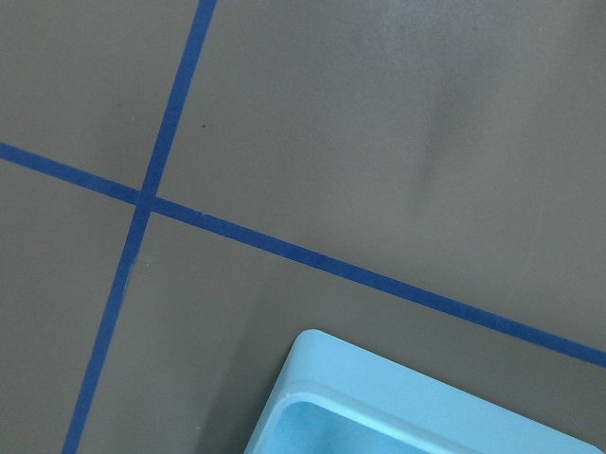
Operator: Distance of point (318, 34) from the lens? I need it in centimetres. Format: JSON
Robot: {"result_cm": 28.1}
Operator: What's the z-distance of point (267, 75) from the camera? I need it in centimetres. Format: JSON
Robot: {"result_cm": 28.5}
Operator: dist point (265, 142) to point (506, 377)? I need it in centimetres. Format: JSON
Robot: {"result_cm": 23.2}
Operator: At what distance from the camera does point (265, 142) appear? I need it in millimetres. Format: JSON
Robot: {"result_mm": 291}
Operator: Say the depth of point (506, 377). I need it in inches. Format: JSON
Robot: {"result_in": 11.9}
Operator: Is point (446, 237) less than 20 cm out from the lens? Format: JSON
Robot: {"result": false}
